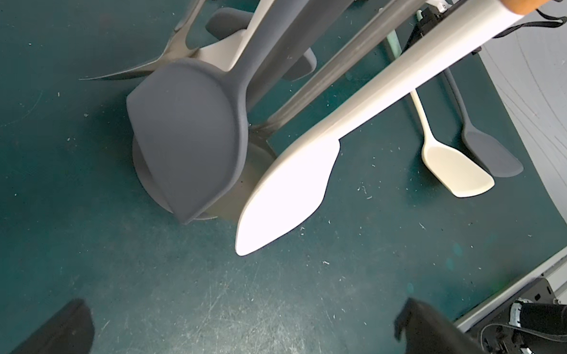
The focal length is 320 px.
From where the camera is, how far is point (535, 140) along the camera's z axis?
71.4 centimetres

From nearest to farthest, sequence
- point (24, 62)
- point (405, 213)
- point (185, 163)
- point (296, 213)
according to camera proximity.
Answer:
1. point (185, 163)
2. point (296, 213)
3. point (24, 62)
4. point (405, 213)

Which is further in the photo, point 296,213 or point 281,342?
point 281,342

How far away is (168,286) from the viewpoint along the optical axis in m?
0.30

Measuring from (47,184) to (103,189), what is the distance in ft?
0.15

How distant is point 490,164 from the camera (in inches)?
21.47

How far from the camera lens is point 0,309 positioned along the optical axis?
0.23 metres

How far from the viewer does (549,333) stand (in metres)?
0.46

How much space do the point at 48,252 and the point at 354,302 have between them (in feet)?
1.03

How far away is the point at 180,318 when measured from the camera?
0.30 meters

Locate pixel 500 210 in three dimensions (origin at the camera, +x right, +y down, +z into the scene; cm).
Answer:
(34.6, 4.6, 57.5)

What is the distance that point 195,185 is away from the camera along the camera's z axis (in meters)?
0.20

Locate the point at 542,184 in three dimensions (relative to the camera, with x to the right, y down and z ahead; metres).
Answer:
(0.474, 0.007, 0.662)

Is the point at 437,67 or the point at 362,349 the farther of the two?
the point at 362,349

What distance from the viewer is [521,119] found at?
2.367 feet

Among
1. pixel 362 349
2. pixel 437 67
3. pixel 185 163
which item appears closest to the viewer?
pixel 437 67

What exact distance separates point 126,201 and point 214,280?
11.0 centimetres

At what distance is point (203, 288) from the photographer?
0.31 m

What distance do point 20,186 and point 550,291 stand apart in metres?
0.71

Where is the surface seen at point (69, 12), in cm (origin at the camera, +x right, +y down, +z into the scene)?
(-22.6, -16.3, 30.3)

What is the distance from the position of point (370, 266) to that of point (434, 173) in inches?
6.58

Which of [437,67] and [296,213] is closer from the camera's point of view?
[437,67]

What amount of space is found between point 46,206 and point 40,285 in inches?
2.31
